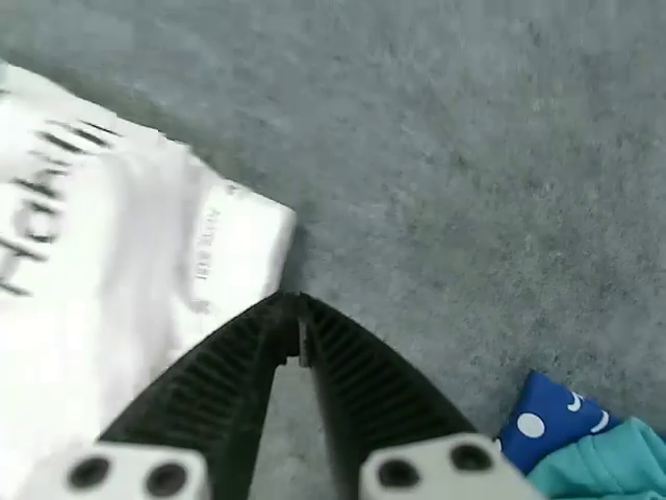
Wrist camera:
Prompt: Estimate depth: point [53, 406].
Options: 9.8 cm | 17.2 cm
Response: 17.2 cm

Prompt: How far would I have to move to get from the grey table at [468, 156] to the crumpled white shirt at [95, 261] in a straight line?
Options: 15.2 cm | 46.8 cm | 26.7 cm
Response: 15.2 cm

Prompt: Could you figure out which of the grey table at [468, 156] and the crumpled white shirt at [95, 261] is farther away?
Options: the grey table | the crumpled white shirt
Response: the grey table

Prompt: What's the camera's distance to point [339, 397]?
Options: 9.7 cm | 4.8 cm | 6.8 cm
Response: 9.7 cm

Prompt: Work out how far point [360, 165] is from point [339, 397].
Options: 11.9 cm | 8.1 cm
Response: 11.9 cm

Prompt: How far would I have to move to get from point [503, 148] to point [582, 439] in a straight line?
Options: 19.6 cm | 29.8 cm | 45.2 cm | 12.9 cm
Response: 12.9 cm

